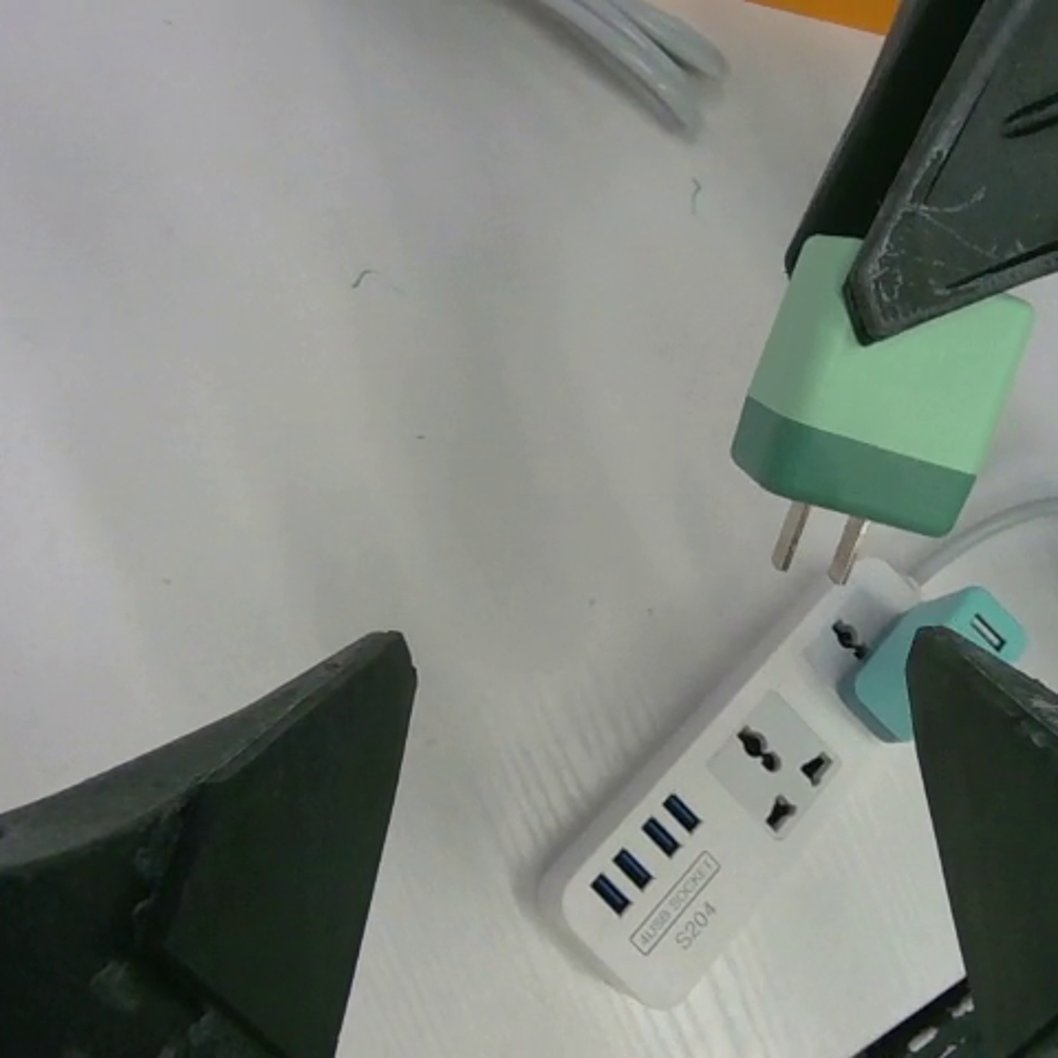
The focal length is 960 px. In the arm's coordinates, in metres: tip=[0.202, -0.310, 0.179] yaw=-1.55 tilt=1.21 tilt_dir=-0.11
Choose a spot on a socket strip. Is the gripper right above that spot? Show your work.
Socket strip: pixel (653, 891)
Spot straight below the gripper: (497, 744)
Gap right in the picture ≈ 0.042 m
Gap up in the picture ≈ -0.044 m
Picture right, in the arm's axes = (cos(yaw), sin(yaw)) = (cos(-1.55), sin(-1.55)) = (0.021, -1.000)
Picture up, in the arm's axes = (-sin(yaw), cos(yaw)) = (1.000, 0.021)
Move = gap right · picture right + gap up · picture up = 0.042 · (0.021, -1.000) + (-0.044) · (1.000, 0.021) = (-0.043, -0.043) m
New position = tip + move = (0.202, -0.310) + (-0.043, -0.043) = (0.159, -0.353) m
Distance to move = √((-0.043)² + (-0.043)²) = 0.061 m
Lined up (within 0.02 m)? 0.061 ≥ 0.02, so no
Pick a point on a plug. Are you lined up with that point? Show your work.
Plug: pixel (867, 417)
Spot straight below the gripper: (497, 744)
Gap right in the picture ≈ 0.035 m
Gap up in the picture ≈ 0.040 m
Picture right, in the arm's axes = (cos(yaw), sin(yaw)) = (cos(-1.55), sin(-1.55)) = (0.021, -1.000)
Picture up, in the arm's axes = (-sin(yaw), cos(yaw)) = (1.000, 0.021)
Move = gap right · picture right + gap up · picture up = 0.035 · (0.021, -1.000) + 0.040 · (1.000, 0.021) = (0.041, -0.034) m
New position = tip + move = (0.202, -0.310) + (0.041, -0.034) = (0.243, -0.344) m
Distance to move = √(0.041² + (-0.034)²) = 0.053 m
Lined up (within 0.02 m)? 0.053 ≥ 0.02, so no
